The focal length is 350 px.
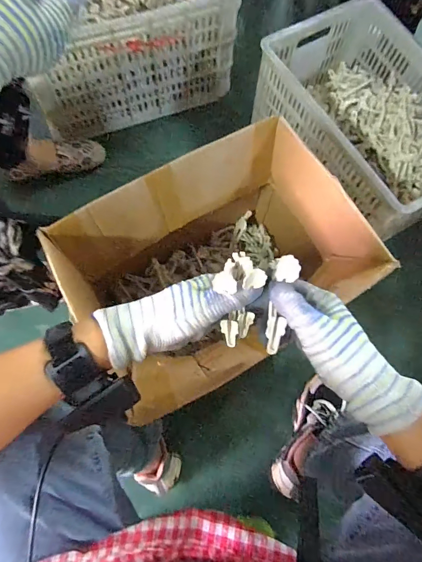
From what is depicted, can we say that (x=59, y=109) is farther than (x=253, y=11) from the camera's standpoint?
No

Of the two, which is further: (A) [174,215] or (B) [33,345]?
(A) [174,215]

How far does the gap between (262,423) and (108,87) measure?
34.14 inches

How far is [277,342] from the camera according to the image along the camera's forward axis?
323mm

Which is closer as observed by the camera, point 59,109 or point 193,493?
point 193,493

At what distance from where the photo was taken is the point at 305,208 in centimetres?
57.5

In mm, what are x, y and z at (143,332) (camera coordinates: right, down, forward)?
(-60, 45, 307)

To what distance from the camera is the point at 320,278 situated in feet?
1.844

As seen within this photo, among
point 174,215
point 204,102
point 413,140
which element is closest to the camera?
point 174,215

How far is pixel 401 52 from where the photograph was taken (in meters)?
0.762

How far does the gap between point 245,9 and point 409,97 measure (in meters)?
0.747

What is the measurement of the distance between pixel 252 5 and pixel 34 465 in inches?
56.20

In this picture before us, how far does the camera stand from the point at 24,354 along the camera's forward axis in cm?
29.3

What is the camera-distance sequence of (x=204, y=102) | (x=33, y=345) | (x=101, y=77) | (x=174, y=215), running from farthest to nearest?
(x=204, y=102) → (x=101, y=77) → (x=174, y=215) → (x=33, y=345)

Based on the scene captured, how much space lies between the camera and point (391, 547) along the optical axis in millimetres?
327

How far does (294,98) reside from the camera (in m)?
0.731

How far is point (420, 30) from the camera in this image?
1.161 metres

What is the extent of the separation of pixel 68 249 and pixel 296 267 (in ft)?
1.151

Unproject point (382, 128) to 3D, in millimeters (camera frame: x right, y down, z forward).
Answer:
(376, -334, 770)

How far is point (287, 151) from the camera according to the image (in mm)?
544

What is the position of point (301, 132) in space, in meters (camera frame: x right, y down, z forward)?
(0.194, -0.317, 0.751)

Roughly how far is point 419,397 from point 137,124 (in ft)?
3.100

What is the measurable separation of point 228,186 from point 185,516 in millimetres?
476
